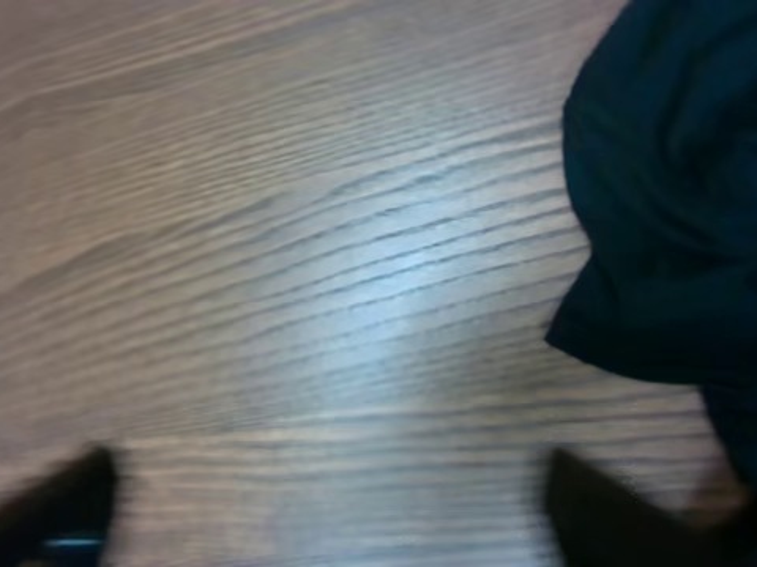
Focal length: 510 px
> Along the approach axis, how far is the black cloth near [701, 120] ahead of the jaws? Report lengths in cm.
Around 14.5 cm forward.
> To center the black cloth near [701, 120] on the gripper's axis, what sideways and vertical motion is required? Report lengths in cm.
You'd move 15.1 cm right and 4.5 cm up.
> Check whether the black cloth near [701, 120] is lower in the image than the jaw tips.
No.
